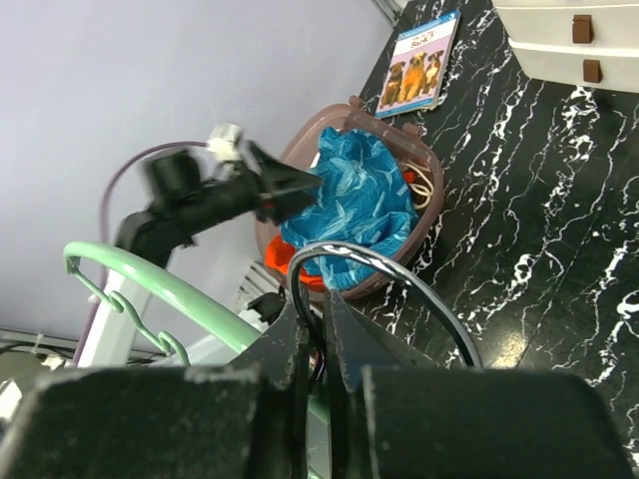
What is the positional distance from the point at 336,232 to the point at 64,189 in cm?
50.6

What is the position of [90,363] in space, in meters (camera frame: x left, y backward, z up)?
(0.306, -0.509, -0.158)

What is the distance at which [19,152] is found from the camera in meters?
0.656

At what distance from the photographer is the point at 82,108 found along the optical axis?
27.05 inches

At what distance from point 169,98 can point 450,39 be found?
1.896ft

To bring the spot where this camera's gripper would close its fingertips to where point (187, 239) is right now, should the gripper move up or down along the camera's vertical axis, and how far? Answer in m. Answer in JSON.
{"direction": "up", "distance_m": 0.026}

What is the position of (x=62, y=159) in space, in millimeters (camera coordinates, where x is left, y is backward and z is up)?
(469, -695, 152)

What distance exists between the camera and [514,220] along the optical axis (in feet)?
1.914

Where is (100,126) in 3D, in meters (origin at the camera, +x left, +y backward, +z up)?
(0.410, -0.712, 0.216)

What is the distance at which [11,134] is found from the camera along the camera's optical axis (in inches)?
25.33

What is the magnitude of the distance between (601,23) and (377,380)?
1.981 ft

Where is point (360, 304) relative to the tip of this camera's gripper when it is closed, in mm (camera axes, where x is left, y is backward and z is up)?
(-71, -574, -93)

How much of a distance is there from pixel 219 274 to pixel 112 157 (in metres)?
0.356

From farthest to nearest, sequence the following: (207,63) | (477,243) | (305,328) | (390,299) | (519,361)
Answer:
(207,63)
(390,299)
(477,243)
(519,361)
(305,328)

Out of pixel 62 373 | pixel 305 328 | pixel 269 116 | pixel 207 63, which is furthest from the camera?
pixel 269 116

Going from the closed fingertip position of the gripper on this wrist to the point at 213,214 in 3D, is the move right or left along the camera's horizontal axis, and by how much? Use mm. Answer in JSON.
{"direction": "left", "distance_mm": 152}

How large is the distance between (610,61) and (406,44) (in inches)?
18.74

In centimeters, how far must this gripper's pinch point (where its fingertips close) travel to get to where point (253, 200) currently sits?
44.2

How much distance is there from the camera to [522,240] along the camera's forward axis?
22.23 inches

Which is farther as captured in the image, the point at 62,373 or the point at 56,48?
the point at 56,48

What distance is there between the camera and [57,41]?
0.638 m

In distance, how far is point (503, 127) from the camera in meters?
0.649

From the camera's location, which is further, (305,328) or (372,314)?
(372,314)

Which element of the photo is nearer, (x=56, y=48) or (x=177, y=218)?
(x=177, y=218)

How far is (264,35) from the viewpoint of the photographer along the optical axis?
83.0 centimetres

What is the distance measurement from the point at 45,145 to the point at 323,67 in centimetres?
60.8

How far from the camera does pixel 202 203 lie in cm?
54.0
